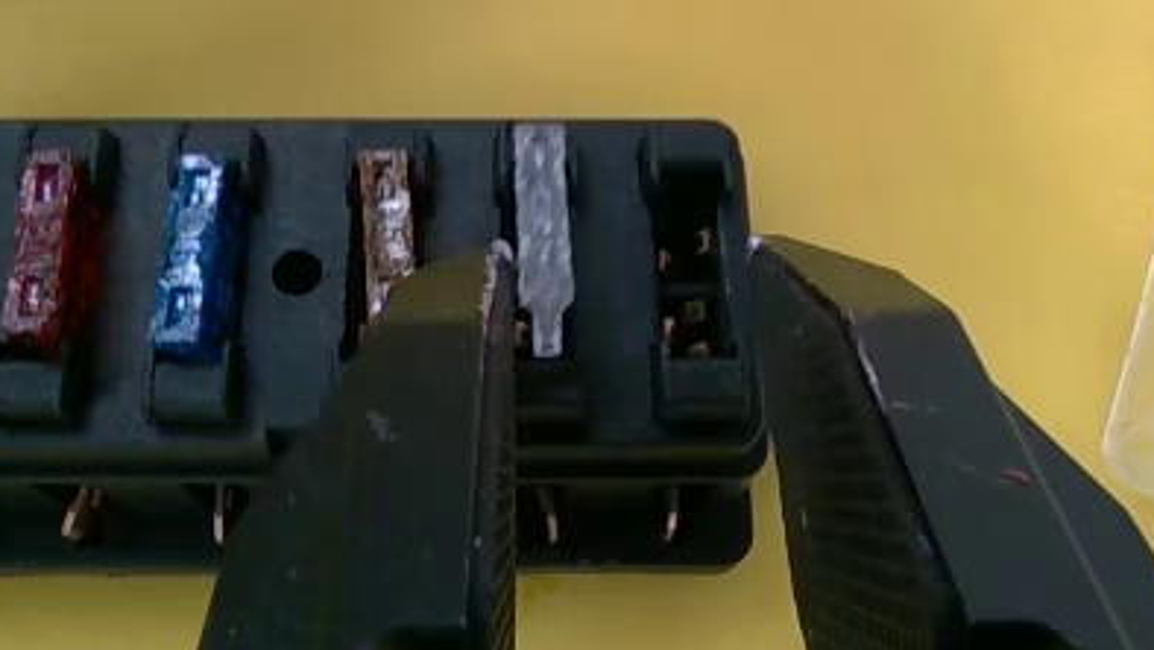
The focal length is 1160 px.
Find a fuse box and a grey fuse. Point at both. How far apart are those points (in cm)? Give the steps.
Fuse box: pixel (294, 305), depth ≈ 11.4 cm
Grey fuse: pixel (543, 241), depth ≈ 11.4 cm
Gap across the image ≈ 2.5 cm
Depth gap = 11.4 - 11.4 = 0.0 cm
Distance = √(gap across the image² + depth gap²) = √(2.5² + 0.0²) = 2.5 cm
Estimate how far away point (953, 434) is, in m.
0.067
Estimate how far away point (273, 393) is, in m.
0.110
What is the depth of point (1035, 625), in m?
0.058
